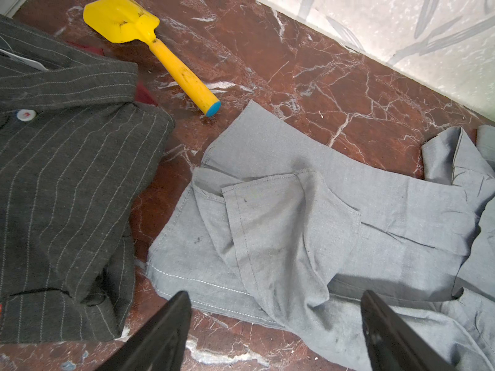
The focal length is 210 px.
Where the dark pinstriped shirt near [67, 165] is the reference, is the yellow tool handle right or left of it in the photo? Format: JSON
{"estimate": "right"}
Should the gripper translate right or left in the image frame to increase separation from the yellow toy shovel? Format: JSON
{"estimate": "right"}
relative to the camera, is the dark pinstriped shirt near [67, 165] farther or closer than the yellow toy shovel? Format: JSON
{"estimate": "closer"}
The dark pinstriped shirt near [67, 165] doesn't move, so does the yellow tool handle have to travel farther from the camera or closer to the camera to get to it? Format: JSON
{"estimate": "closer"}
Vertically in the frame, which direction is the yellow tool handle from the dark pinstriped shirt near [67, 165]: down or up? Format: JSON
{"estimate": "up"}
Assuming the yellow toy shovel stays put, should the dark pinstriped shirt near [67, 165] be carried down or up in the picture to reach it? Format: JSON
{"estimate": "up"}
